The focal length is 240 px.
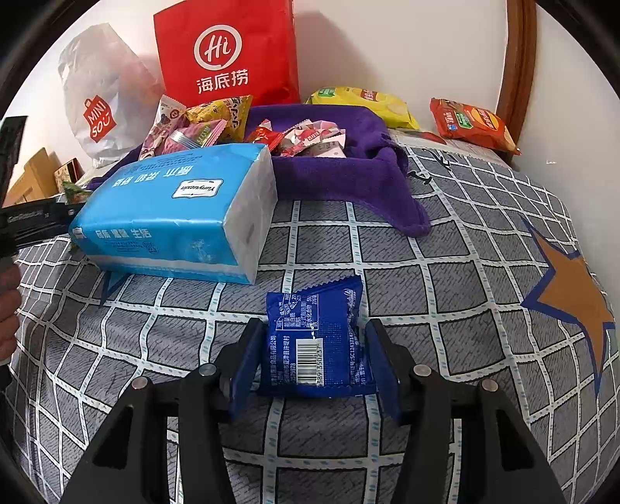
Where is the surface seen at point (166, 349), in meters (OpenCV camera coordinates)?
(-0.085, 0.048, 0.110)

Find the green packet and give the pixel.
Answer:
(76, 191)

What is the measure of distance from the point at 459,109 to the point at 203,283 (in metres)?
0.50

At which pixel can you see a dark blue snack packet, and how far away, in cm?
(316, 349), 10.0 cm

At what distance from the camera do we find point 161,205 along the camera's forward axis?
105mm

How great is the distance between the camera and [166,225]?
100 mm

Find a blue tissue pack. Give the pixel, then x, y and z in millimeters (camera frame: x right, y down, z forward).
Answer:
(174, 209), at (-70, -27, 102)

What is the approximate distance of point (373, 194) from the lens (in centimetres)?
17.4

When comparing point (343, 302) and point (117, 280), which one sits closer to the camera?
point (343, 302)

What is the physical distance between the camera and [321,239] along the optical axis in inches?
6.42

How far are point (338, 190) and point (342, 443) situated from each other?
0.17 m

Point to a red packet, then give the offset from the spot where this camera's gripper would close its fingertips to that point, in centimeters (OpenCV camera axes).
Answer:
(472,124), offset (28.8, -29.3, 18.2)

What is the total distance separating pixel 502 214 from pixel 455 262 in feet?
0.37

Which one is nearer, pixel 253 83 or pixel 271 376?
pixel 271 376

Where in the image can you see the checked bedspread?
(445, 310)

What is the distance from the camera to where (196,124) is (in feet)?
0.58

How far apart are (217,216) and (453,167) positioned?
10.53 inches

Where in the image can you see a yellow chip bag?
(368, 104)

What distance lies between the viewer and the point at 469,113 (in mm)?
321

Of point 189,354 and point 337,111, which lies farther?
point 337,111

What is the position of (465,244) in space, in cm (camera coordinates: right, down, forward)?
(10.9, -1.4, 14.9)

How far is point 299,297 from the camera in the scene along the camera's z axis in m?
0.12

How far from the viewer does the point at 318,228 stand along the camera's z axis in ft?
0.56
